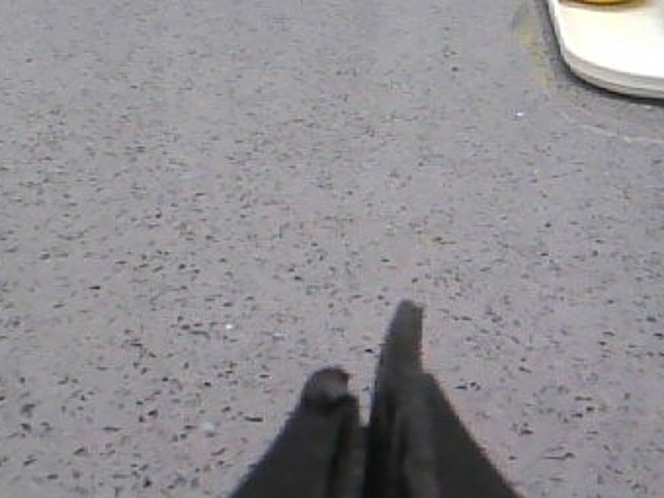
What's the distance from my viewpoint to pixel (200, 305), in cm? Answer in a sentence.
Pixel (200, 305) appears at a camera distance of 25.7 cm.

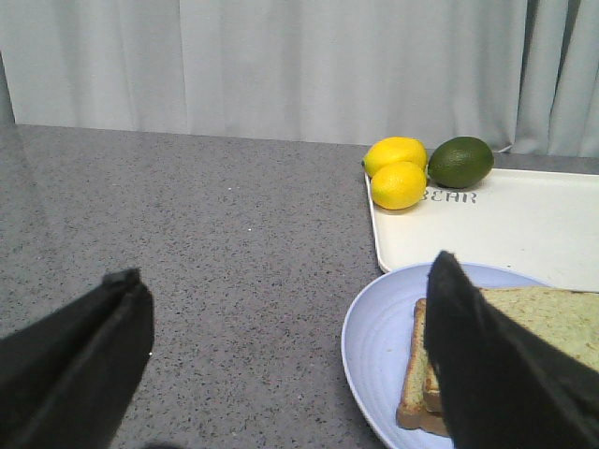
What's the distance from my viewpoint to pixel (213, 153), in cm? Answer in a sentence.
Pixel (213, 153) appears at a camera distance of 70.0 cm.

